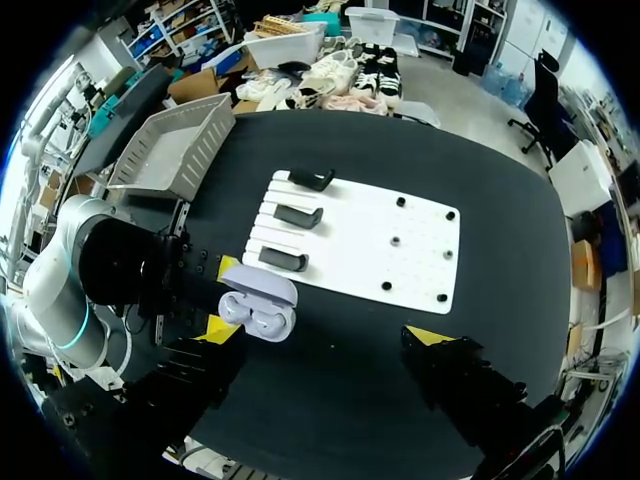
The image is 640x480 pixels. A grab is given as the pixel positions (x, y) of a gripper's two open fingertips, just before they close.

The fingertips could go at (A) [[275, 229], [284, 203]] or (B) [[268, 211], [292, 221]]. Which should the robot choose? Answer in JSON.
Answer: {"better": "A", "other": "finger_hits_object"}

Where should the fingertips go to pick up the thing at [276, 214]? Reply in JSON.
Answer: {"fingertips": [[296, 235], [304, 207]]}

